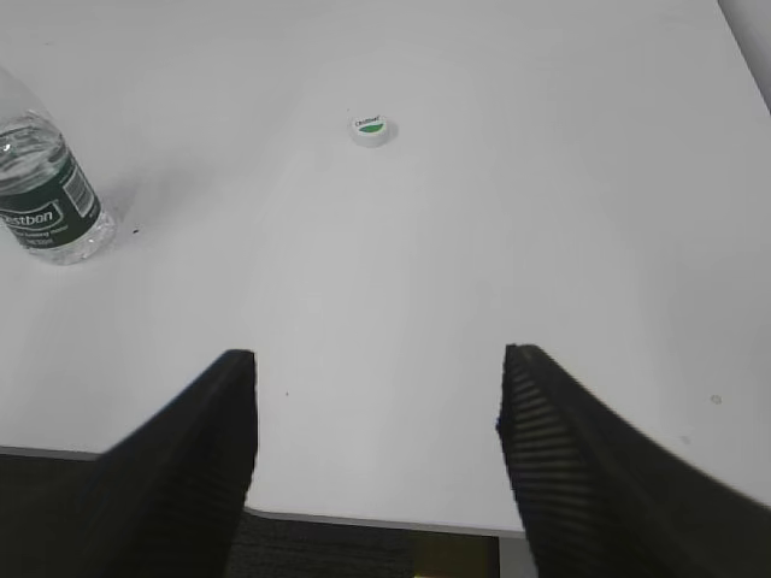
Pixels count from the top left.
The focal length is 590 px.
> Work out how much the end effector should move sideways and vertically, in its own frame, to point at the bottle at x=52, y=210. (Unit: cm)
20.2cm left and 4.9cm down.
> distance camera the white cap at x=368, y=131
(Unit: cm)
47.7cm.
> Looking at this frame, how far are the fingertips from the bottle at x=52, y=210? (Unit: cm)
33.3cm.
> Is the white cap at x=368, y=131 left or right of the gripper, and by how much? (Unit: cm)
0.5cm left.
